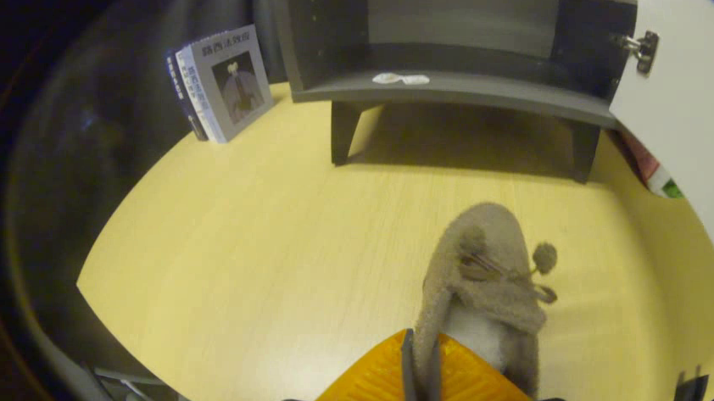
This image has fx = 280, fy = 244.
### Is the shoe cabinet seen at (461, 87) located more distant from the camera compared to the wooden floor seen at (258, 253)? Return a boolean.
false

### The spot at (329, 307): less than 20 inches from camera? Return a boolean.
true

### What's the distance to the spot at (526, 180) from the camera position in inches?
12.5 inches

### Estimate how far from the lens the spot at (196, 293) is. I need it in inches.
10.7 inches

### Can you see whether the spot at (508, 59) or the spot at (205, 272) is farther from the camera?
the spot at (508, 59)

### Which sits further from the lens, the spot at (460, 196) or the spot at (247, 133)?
the spot at (247, 133)

